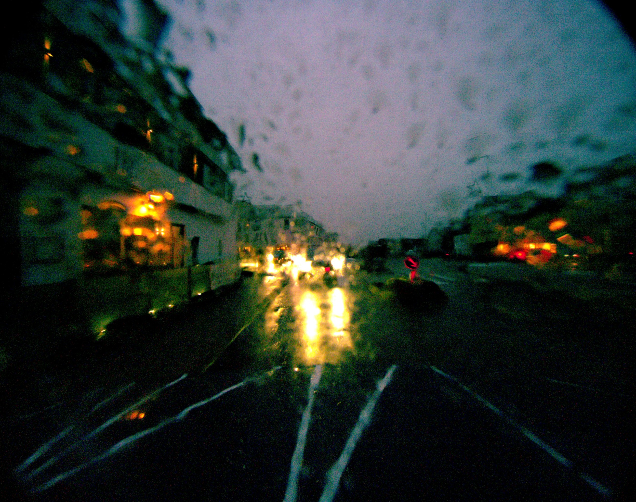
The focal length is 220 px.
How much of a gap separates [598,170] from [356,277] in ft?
122

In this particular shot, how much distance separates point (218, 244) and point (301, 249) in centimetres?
4049

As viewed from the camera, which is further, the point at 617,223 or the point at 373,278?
the point at 617,223

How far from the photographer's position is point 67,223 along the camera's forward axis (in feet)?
16.0

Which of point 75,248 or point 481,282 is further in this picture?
point 481,282

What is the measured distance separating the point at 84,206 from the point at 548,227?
138 ft

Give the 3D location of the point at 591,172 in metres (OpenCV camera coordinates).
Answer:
(34.89, -10.32, 28.61)

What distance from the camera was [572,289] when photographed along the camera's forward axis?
7.82 m

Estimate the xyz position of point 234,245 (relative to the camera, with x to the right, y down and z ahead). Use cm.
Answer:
(-592, -54, 1558)

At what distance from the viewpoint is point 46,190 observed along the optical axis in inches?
177

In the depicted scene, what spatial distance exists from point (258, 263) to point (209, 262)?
4.74m

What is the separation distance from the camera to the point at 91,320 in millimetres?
3276

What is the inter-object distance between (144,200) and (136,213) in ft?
1.72

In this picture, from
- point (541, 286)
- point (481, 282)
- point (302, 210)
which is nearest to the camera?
point (541, 286)

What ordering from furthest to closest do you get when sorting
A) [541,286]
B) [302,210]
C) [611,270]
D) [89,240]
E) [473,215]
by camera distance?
[302,210], [473,215], [611,270], [541,286], [89,240]

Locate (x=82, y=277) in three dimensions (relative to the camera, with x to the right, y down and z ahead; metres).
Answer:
(-5.67, 0.58, 5.35)

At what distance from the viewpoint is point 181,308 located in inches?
219

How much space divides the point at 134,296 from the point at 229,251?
10932 mm

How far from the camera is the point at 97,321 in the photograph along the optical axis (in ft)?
10.9

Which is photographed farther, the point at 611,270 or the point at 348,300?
the point at 611,270

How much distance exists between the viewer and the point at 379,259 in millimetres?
26065

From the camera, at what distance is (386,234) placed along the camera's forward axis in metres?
7.34

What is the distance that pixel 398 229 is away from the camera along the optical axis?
7.06 metres
